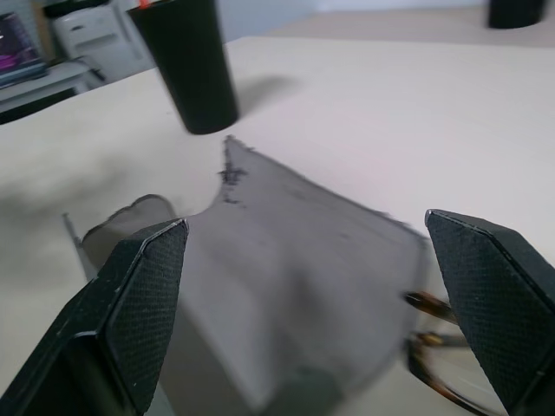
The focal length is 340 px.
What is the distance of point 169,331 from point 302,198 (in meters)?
0.134

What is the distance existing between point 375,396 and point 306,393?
0.98 inches

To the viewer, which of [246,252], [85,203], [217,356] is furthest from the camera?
[85,203]

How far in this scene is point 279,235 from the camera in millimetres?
190

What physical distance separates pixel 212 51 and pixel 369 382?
0.938 feet

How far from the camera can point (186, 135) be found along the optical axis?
35.9cm

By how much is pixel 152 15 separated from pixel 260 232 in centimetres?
20.2

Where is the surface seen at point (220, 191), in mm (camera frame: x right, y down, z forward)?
(-39, -11, 246)

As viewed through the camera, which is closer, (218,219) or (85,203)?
(218,219)

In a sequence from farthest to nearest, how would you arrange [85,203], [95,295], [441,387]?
[85,203], [441,387], [95,295]

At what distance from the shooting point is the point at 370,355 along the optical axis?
131 mm

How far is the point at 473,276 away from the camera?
7.7 centimetres

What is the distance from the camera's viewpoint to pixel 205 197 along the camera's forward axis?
246 mm

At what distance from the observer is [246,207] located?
0.220m

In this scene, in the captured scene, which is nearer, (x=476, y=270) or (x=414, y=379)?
(x=476, y=270)

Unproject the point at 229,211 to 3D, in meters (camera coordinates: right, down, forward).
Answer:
(-0.030, 0.003, 0.224)

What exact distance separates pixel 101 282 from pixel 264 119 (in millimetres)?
304

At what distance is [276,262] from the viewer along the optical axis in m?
0.178

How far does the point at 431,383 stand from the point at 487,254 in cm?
6.9

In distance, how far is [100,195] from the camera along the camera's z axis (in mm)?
289

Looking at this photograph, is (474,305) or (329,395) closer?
(474,305)

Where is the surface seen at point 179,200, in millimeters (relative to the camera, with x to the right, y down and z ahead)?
(-71, -5, 251)

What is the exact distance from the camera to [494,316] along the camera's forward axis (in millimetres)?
69
